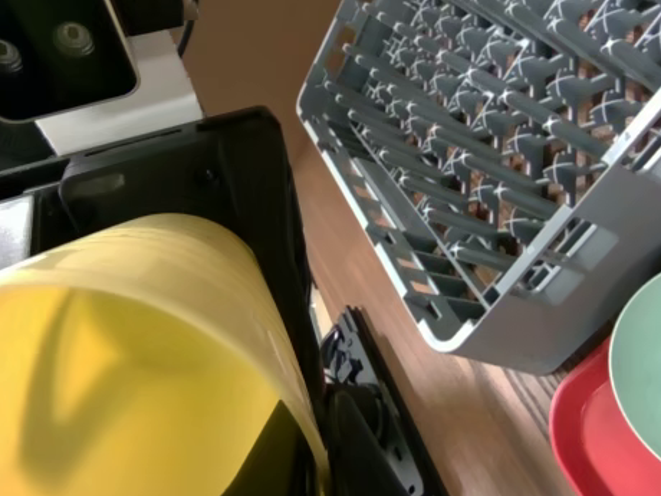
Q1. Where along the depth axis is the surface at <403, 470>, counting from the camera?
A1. 0.435 metres

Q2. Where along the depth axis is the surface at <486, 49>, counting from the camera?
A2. 0.461 metres

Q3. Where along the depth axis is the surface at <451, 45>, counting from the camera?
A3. 0.519 metres

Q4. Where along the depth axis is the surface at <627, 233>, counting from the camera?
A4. 0.283 metres

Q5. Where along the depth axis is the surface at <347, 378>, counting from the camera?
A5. 0.541 metres

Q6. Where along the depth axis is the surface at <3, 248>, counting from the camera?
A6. 0.122 metres

